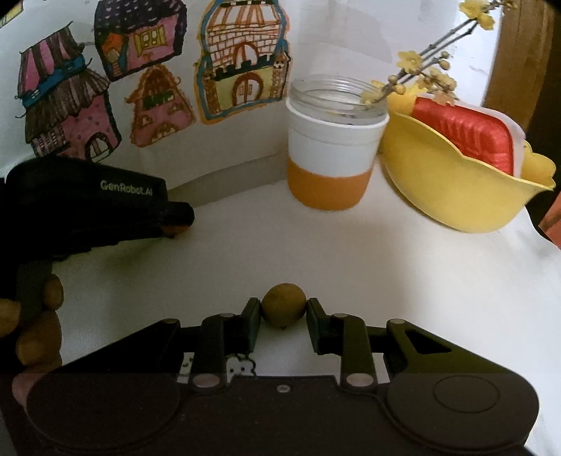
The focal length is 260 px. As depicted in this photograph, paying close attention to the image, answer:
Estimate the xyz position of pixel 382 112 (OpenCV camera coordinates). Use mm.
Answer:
(75, -98, 170)

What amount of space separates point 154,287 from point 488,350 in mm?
263

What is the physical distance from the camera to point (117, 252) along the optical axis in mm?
196

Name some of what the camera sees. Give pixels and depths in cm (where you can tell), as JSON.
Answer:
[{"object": "glass jar", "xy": [333, 144]}, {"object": "red tray", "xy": [466, 133], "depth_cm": 17.1}, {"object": "yellow bowl", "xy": [452, 189], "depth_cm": 17.7}, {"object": "small yellow-green fruit", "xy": [283, 306], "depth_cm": 13.8}]

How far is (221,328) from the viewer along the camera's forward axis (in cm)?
8.6

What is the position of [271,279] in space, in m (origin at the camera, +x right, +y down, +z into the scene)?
(-0.009, 0.027, 0.188)

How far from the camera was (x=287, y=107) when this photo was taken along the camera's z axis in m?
0.18

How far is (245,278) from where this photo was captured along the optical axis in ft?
0.62

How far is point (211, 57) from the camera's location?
0.14m

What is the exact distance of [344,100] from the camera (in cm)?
17.8

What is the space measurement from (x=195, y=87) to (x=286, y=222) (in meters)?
0.13

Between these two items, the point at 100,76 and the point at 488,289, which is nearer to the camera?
the point at 100,76

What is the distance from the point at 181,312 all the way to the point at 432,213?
22.9 centimetres

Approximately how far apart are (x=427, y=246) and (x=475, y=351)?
0.340 feet

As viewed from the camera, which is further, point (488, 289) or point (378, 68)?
point (378, 68)

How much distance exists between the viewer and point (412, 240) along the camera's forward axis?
217 mm

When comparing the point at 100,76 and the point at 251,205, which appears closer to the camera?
the point at 100,76

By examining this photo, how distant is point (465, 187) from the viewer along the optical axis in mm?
164
